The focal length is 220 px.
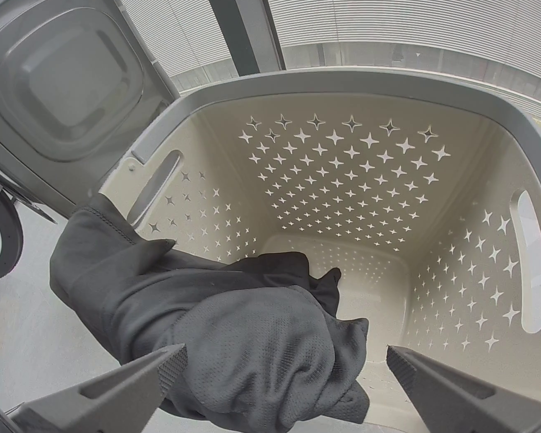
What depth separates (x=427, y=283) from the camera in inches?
10.90

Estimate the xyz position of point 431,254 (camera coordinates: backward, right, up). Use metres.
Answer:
(-0.277, 0.247, -0.054)

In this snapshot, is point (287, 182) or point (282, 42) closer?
point (287, 182)

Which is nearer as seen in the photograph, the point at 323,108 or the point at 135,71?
the point at 323,108

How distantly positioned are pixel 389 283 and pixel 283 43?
0.706m

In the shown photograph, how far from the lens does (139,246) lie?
17.3 cm

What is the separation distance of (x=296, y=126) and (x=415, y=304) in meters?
0.346

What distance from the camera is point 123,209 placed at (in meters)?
0.204

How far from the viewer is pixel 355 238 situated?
40.4cm

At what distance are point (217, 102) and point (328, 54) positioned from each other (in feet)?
1.654

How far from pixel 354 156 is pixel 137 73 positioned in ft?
1.589

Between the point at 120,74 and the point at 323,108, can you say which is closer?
the point at 323,108

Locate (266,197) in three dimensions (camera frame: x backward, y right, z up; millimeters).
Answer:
(-388, -7, 35)

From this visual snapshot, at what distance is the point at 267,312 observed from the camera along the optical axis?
0.415 ft

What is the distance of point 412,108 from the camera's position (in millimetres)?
172

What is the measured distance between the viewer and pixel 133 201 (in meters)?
0.215

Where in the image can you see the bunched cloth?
(255,360)

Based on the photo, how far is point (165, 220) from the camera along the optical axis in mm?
258
